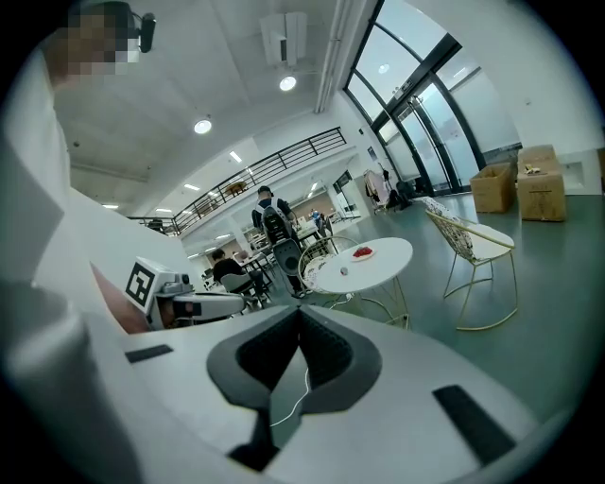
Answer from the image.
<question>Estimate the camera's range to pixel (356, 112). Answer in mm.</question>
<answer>Estimated at 3624 mm.</answer>
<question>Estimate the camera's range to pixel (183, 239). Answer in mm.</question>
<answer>Estimated at 4778 mm.</answer>
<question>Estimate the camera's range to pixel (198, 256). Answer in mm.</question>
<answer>Estimated at 5159 mm.</answer>
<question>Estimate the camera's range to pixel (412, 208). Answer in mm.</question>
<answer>Estimated at 3223 mm.</answer>
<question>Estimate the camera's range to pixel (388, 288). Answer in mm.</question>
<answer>Estimated at 1256 mm.</answer>
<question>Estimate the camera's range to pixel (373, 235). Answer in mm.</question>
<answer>Estimated at 3133 mm.</answer>
